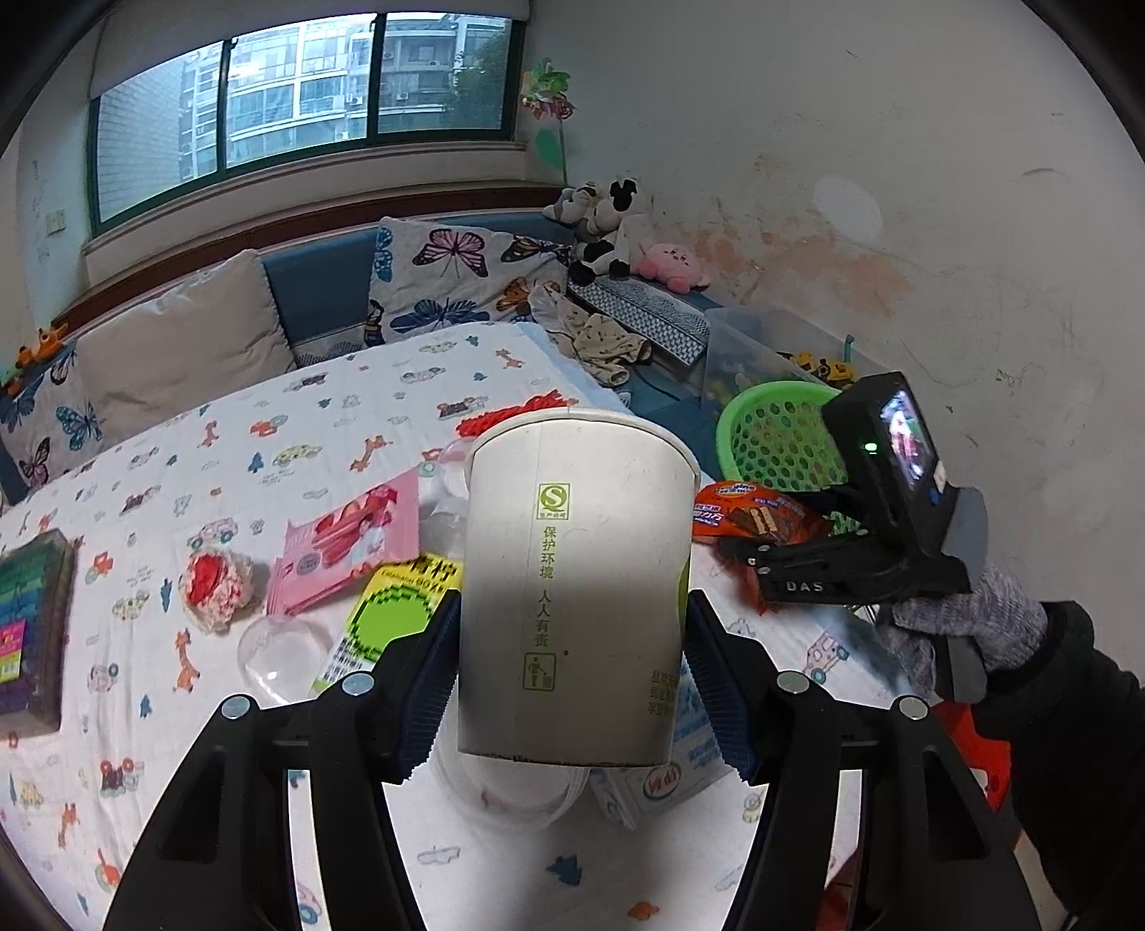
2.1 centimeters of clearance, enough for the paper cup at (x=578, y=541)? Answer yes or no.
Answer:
No
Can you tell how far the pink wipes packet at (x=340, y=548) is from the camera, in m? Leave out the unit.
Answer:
0.239
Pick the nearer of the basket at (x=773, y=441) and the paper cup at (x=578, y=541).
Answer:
paper cup
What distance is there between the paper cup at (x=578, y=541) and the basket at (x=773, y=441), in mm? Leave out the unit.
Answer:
473
